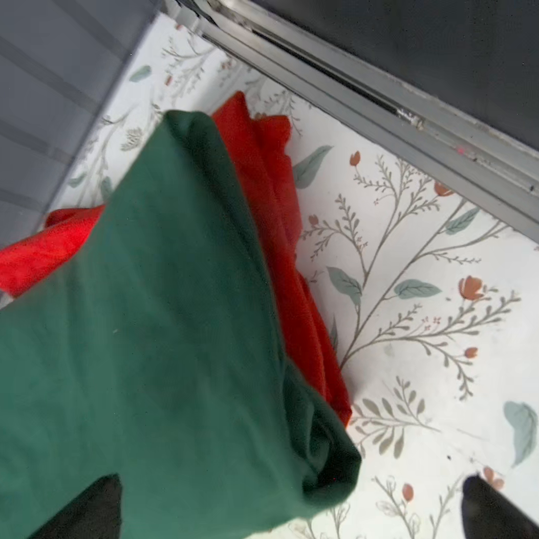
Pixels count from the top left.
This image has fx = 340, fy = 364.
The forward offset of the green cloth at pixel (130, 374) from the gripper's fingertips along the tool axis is 7.6 cm.
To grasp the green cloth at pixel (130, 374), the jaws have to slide left.
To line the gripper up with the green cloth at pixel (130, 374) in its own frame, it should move 7.9 cm to the left and 2.0 cm down.
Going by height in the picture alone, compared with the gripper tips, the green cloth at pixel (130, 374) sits higher.
